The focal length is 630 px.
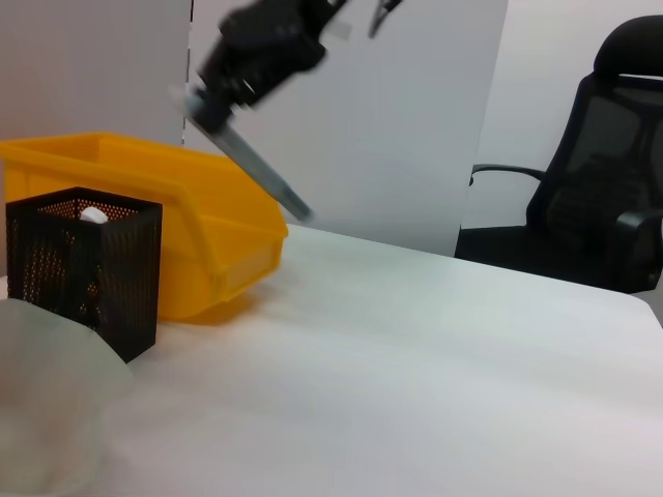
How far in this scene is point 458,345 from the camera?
1.807ft

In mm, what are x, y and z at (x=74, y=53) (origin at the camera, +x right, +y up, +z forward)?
(-252, 200, 642)

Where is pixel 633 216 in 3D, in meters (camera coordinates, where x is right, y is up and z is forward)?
(0.800, 0.089, 1.647)

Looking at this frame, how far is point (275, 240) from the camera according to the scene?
1.888 ft

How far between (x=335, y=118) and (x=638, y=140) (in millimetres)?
1552

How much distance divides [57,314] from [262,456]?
163 millimetres

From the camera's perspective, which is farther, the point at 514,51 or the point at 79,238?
the point at 514,51

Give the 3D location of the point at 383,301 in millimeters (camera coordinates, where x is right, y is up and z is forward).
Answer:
(59, -51, 626)

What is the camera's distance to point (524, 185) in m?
2.338

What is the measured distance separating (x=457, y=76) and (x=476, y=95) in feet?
0.113

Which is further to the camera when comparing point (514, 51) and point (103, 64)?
point (514, 51)

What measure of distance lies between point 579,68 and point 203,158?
1.979 m

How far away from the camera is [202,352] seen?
0.475 metres

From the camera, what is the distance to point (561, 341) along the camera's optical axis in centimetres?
58.9

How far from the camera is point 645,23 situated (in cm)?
193.5

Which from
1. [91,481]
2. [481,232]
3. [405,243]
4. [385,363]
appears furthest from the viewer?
[481,232]

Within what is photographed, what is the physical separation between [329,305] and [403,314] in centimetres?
7.1

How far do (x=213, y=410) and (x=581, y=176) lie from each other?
200.1cm

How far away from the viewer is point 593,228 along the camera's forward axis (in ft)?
6.849

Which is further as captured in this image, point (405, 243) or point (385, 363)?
point (405, 243)

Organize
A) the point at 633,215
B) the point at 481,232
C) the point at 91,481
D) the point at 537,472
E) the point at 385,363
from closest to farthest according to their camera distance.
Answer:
the point at 91,481 → the point at 537,472 → the point at 385,363 → the point at 633,215 → the point at 481,232

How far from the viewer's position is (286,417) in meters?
0.407

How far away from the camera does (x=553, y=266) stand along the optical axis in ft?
6.030
